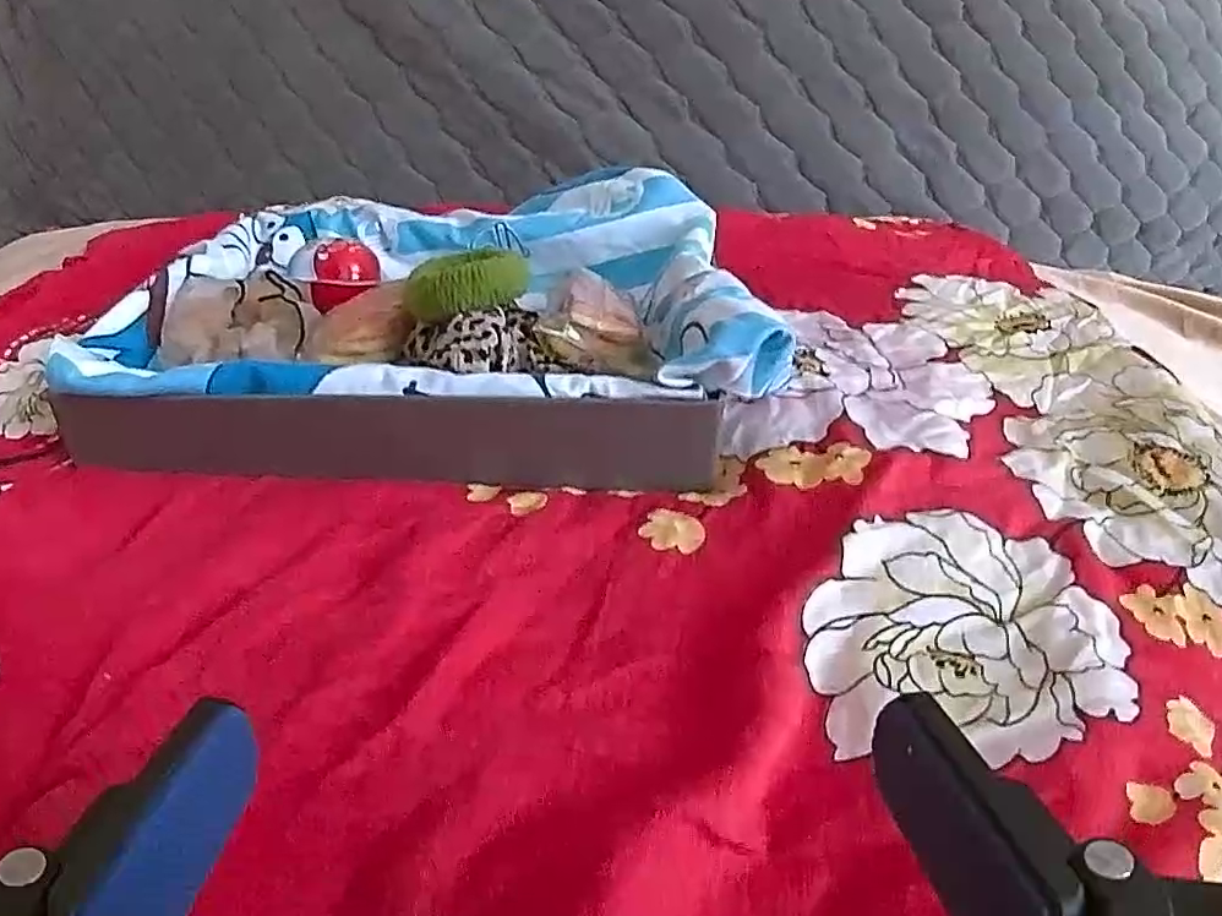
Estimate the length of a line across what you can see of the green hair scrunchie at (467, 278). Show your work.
Physical size ≈ 5.8 cm
Opposite edges: (403, 301), (529, 265)
Size in pixels = √((529 − 403)² + (301 − 265)²) = 131 px
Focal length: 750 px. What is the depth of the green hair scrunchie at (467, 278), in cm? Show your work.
Distance = focal length × physical size / size in pixels = 750 × 5.8 / 131 = 33.2 cm
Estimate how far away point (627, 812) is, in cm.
15.8
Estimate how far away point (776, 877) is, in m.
0.148
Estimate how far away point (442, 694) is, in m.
0.194
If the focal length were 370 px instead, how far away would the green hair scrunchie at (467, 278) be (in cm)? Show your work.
Distance = focal length × physical size / size in pixels = 370 × 5.8 / 131 = 16.4 cm
